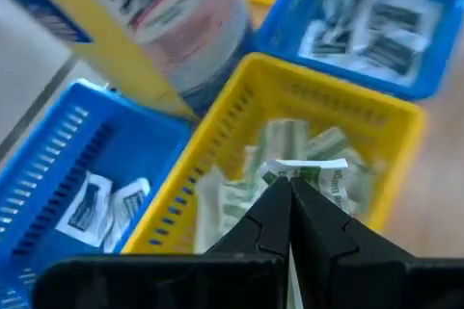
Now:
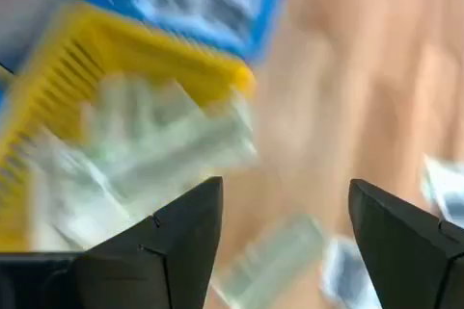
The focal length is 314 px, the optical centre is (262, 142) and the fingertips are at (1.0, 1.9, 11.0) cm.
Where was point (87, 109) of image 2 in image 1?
[249, 151]
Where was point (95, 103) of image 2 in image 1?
[256, 146]
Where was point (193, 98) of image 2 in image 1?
[355, 147]
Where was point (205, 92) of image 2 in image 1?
[371, 139]
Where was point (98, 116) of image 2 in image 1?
[257, 156]
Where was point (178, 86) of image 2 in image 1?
[340, 135]
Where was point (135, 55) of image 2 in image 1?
[299, 99]
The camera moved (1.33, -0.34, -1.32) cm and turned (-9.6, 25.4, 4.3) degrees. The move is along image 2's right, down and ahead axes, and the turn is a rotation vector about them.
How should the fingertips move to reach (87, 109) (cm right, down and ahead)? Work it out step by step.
In image 1: (249, 151)
Lens distortion: small
Corrected for the turn = (249, 151) rotated by (9.6, -25.4, -4.3) degrees = (94, 102)
Parallax in x = 94 - 87 = 7 px, too small to triangulate
Estimated depth: about 21.2 cm
Right of the camera: about -12.0 cm
Down from the camera: about -2.3 cm
From the fingertips = (right, down, depth) - fingertips = (-12.0, -2.3, 21.2) - (1.0, 1.9, 11.0) = (-13.0, -4.2, 10.2) cm
Between the fingers? no
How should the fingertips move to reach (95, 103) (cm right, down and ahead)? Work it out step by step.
In image 1: (256, 146)
Lens distortion: small
Corrected for the turn = (256, 146) rotated by (9.6, -25.4, -4.3) degrees = (102, 96)
Parallax in x = 102 - 95 = 7 px, too small to triangulate
Estimated depth: about 20.9 cm
Right of the camera: about -11.3 cm
Down from the camera: about -2.7 cm
From the fingertips = (right, down, depth) - fingertips = (-11.3, -2.7, 20.9) - (1.0, 1.9, 11.0) = (-12.3, -4.6, 9.9) cm
Between the fingers? no
